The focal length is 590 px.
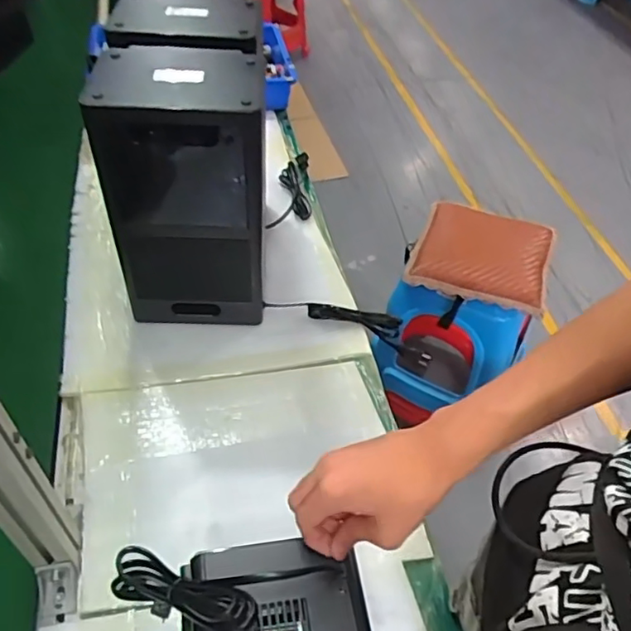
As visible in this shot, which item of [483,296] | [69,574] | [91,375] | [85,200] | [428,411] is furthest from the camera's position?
[428,411]

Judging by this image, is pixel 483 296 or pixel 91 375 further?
pixel 483 296

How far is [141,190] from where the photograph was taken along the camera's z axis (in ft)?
2.286

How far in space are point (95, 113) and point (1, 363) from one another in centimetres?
68.4

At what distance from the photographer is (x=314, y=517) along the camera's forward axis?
0.446 m

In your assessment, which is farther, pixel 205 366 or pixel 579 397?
pixel 205 366

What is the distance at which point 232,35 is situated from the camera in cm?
74.6

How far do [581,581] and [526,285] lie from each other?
39.46 inches

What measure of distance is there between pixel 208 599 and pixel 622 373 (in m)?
0.327

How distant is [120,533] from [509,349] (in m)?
0.993

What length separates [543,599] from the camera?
0.354 metres

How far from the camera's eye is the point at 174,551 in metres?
0.640

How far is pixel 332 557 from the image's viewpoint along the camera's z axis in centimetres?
46.6

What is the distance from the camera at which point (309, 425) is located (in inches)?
30.87

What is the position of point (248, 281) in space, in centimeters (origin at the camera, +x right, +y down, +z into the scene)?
(-9.5, -4.7, 82.4)

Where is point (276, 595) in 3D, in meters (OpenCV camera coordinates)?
(-0.030, 0.215, 0.452)

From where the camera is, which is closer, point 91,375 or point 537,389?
point 537,389

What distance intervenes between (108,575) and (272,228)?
587 mm

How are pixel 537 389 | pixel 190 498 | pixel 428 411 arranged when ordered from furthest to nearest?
pixel 428 411 > pixel 190 498 > pixel 537 389

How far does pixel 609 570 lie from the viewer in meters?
0.333

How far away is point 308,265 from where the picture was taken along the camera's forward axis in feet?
3.330

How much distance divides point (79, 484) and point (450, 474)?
485 millimetres

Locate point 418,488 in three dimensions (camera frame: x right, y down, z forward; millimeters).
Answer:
(74, 125, 425)
